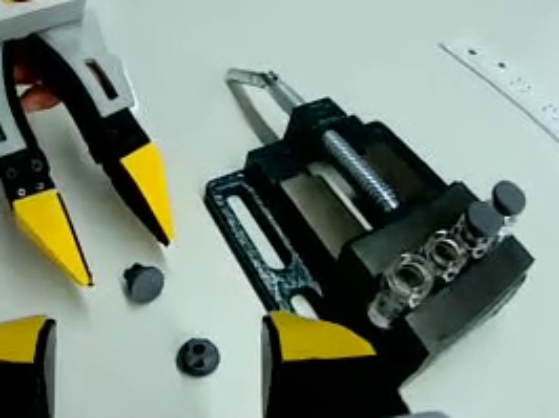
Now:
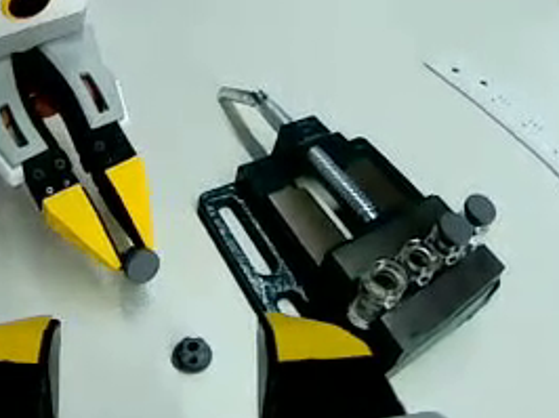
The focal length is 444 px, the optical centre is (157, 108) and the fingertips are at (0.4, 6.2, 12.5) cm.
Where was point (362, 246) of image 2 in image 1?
[383, 239]
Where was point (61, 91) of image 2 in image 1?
[67, 79]
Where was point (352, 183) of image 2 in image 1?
[370, 170]
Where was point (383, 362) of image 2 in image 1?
[407, 365]
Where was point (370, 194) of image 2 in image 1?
[390, 181]
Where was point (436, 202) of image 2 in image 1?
[461, 190]
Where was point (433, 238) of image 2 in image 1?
[461, 228]
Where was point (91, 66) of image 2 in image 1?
[96, 52]
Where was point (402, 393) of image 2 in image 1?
[410, 393]
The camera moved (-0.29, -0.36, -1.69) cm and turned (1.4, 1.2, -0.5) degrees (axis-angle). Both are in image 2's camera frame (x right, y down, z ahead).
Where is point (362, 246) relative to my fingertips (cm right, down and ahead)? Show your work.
In image 1: (383, 239)
Lens distortion: too large to triangulate
Depth by eye ≈ 18.6 cm
Right of the camera ≈ 9.7 cm
Down from the camera ≈ 6.5 cm
Offset = (right, down, depth) − fingertips = (9.7, 6.5, 18.6) − (0.4, 6.2, 12.5) = (9.3, 0.3, 6.1) cm
Is that point where the fingertips would close? no
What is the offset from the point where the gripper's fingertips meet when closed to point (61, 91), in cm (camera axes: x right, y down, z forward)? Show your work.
In image 1: (67, 79)
Lens distortion: too large to triangulate
Depth by eye ≈ 25.0 cm
Right of the camera = (x − centre x) × depth ÷ focal length = (61 − 157) × 25.0 ÷ 444 = -5.4 cm
Down from the camera = (y − centre y) × depth ÷ focal length = (91 − 108) × 25.0 ÷ 444 = -1.0 cm
Offset = (right, down, depth) − fingertips = (-5.4, -1.0, 25.0) − (0.4, 6.2, 12.5) = (-5.8, -7.2, 12.5) cm
Is that point where the fingertips would close? no
